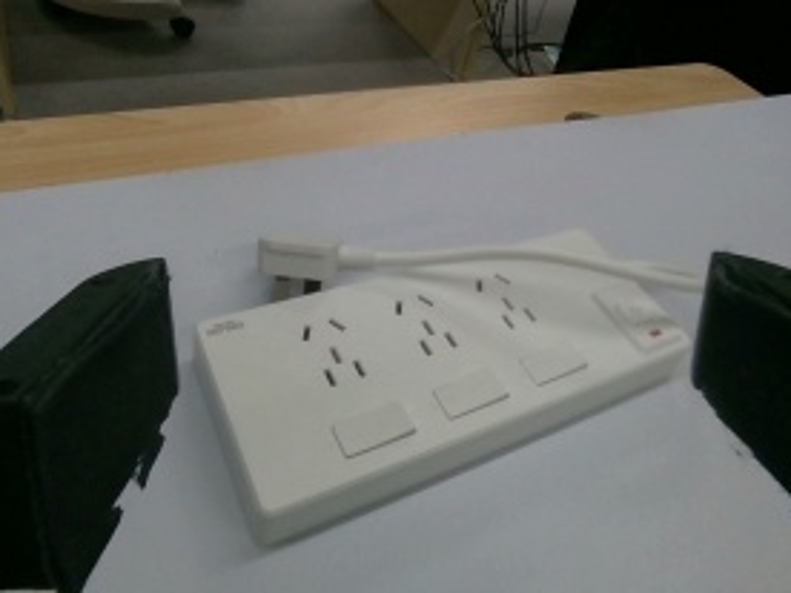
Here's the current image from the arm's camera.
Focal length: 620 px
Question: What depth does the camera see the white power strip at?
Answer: The range from the camera to the white power strip is 9.7in.

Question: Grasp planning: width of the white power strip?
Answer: To grasp the white power strip, the gripper must open about 3.5in.

